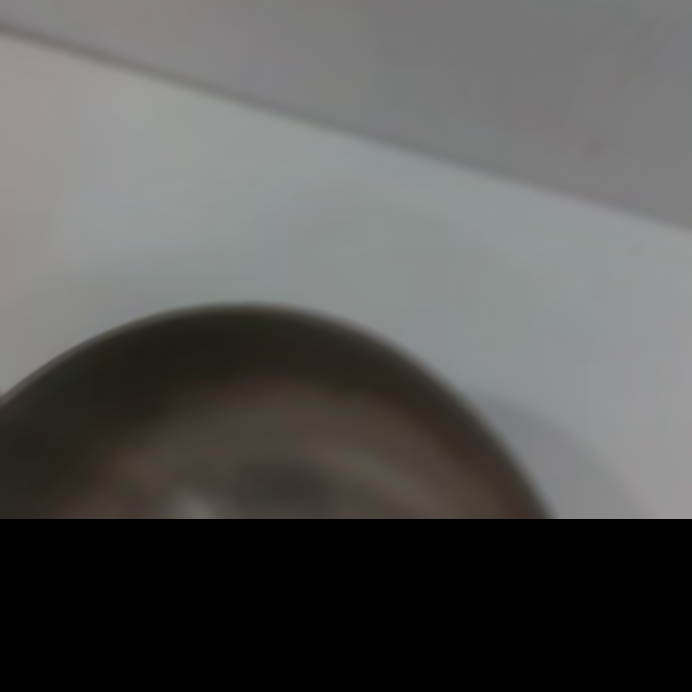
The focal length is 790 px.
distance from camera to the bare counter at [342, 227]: 418 millimeters
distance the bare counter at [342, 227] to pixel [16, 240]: 173 millimeters
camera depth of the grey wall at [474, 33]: 376 millimeters
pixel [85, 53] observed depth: 520 millimeters
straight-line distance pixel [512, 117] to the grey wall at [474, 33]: 51 millimeters
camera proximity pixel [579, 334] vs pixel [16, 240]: Pixel [579, 334]
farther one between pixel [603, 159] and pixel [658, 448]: Pixel [603, 159]
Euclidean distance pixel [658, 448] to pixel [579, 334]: 60 millimeters
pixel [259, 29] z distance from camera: 438 millimeters
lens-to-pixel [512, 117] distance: 404 millimeters
